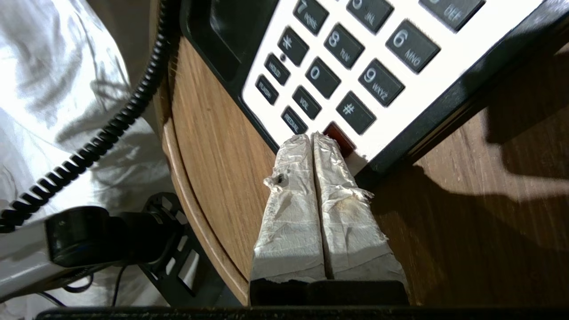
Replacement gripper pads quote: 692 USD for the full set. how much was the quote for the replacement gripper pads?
The quote was 692 USD for the full set.
Tell me the distance from the viewpoint to the point at [481, 254]. I need it in millimetres.
Its depth is about 128 millimeters.
Depth of the small red key at [340, 138] from the viewer? I need it in millimetres.
Approximately 119 millimeters.
Would you say the point at [49, 116] or the point at [553, 118] is farther from the camera?
Looks like the point at [49, 116].
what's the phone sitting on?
a wooden tabletop
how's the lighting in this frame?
It's uneven, with bright areas at the left and on the keypad and dark shadows on the right.
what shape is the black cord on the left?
coiled, like a spring
